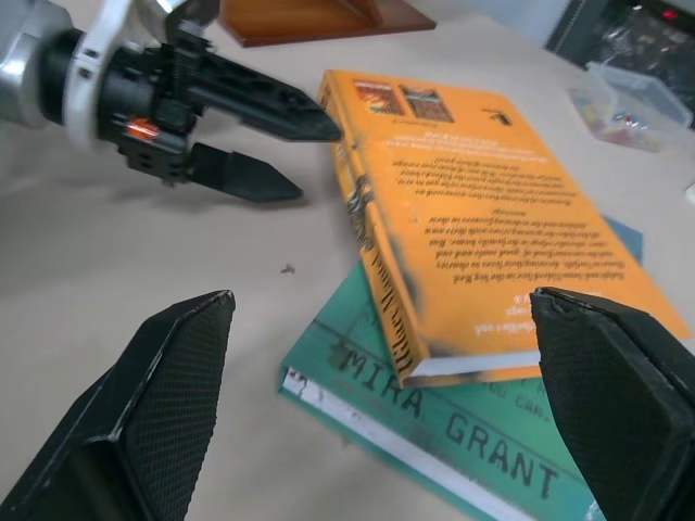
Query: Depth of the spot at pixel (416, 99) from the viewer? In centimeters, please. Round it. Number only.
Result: 31
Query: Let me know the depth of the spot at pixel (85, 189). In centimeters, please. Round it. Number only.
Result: 25
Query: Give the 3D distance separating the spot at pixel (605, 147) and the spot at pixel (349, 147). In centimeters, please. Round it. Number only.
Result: 38
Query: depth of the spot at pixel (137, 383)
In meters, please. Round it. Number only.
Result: 0.06
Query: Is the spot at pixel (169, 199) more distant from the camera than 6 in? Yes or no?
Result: yes
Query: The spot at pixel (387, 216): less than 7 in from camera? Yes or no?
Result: no
